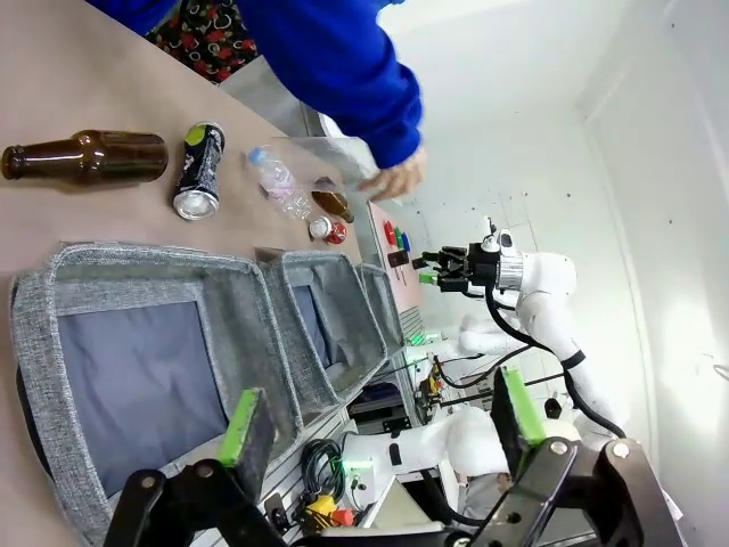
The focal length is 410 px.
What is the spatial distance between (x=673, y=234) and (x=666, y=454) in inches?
84.83

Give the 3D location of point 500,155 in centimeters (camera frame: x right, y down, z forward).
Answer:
(112.7, -103.0, 320.2)

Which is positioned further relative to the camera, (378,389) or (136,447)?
(378,389)

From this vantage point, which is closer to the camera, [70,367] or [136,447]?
[70,367]

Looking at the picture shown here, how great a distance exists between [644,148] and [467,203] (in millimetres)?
1531

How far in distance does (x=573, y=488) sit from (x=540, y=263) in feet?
2.51

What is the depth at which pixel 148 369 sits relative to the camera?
13.97 inches

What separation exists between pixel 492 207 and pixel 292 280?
2884mm

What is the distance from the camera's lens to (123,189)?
37.9 centimetres

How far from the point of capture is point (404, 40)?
6.392 feet

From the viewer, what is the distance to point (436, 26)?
184.4cm

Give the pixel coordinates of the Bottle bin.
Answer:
(138,266)

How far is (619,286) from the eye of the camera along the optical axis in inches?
117.73

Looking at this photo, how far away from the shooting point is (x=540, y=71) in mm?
2340

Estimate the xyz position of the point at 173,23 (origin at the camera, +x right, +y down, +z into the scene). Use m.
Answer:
(-0.598, -0.803, 1.022)

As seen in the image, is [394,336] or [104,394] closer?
[104,394]

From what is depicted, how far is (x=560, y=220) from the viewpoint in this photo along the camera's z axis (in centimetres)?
310.3

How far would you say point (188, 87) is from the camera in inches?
21.25
